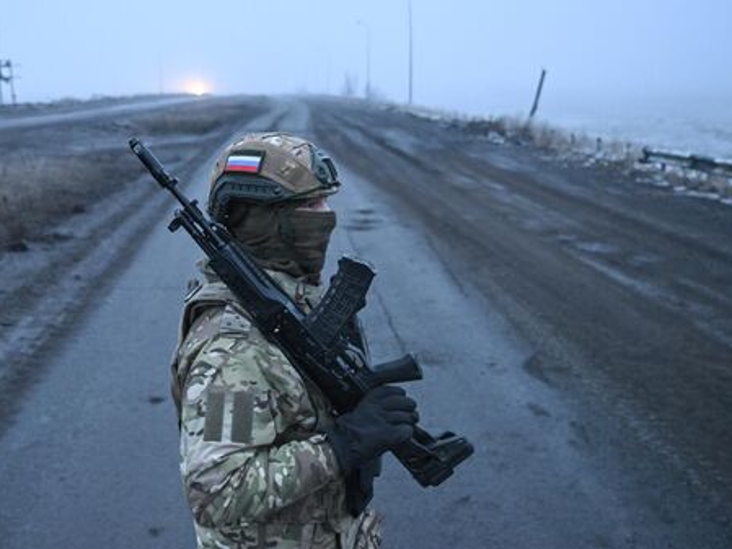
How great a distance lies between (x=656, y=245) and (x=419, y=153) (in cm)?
1135

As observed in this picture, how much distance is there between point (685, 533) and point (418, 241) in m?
6.49

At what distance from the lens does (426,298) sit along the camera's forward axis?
7.25 metres

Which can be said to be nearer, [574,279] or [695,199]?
[574,279]

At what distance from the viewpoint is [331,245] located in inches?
375

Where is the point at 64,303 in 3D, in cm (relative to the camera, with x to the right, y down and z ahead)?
(-287, 28, 678)

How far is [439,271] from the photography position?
827 cm

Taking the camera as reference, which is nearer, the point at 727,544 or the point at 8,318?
the point at 727,544

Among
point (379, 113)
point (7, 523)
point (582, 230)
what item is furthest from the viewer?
point (379, 113)

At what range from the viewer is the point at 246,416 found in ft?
5.40

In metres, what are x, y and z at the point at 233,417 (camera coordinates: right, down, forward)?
(-0.30, 0.33, 1.63)

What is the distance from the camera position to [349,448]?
176 cm

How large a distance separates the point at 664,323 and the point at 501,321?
4.75 feet

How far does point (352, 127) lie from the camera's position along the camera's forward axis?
1183 inches

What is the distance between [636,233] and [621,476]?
6.94 metres

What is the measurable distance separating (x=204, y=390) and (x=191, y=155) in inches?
734

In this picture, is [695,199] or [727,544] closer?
[727,544]

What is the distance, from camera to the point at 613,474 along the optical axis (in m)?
4.04

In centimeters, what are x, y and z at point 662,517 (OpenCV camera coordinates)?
(145, 119, 363)

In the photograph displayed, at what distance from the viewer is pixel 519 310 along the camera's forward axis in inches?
271

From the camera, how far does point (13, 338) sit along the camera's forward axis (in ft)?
19.1

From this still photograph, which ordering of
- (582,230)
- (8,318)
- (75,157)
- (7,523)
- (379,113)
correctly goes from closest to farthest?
(7,523) → (8,318) → (582,230) → (75,157) → (379,113)

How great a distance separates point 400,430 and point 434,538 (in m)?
1.82
